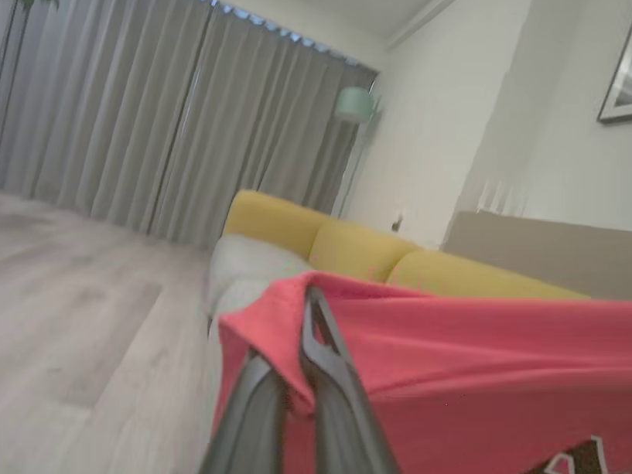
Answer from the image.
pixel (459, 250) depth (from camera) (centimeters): 173
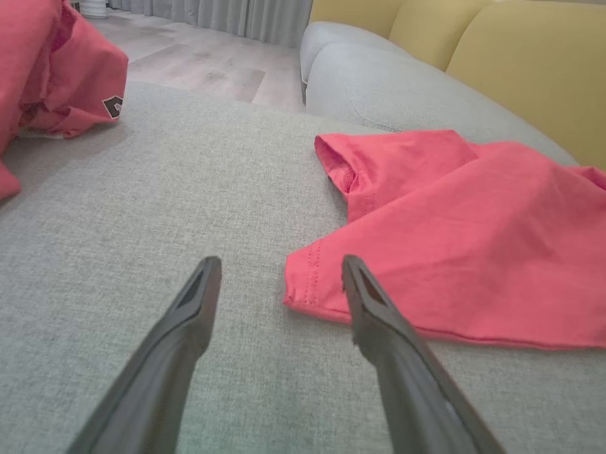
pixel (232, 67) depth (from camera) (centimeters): 208
